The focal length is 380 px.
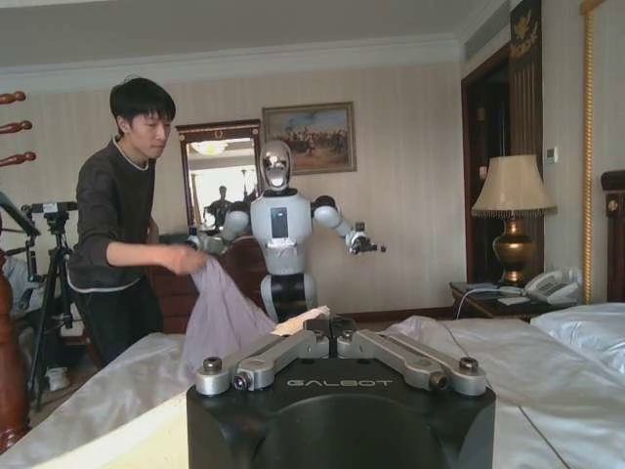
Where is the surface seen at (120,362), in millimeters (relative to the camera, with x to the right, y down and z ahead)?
(-689, 458, 1395)

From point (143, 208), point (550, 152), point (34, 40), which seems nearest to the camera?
point (143, 208)

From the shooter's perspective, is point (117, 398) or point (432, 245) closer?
point (117, 398)

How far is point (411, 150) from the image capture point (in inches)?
135.04

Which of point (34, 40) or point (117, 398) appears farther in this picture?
point (34, 40)

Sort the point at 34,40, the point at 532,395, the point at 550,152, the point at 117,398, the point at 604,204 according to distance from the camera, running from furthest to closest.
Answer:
the point at 34,40, the point at 550,152, the point at 604,204, the point at 117,398, the point at 532,395

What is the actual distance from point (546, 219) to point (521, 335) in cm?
125.0

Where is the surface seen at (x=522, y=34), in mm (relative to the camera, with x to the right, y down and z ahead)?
(1308, -1234, 2306)

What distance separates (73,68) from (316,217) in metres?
3.05

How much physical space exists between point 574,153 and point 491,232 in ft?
4.76

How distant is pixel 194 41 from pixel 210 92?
43.7cm

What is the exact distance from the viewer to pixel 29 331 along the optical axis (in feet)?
8.45

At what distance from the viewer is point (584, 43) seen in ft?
5.97

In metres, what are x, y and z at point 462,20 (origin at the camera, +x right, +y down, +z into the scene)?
(1.251, -1.763, 3.074)

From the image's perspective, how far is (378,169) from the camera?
3458mm

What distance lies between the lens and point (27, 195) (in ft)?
11.58

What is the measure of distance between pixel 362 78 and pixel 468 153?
3.734ft

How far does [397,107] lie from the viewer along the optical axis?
3.40 metres

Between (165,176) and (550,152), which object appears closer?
(550,152)

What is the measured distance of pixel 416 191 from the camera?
136.35 inches

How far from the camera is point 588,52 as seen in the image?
70.97 inches

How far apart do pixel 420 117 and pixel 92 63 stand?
2.97 meters

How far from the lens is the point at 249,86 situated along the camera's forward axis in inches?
134.28
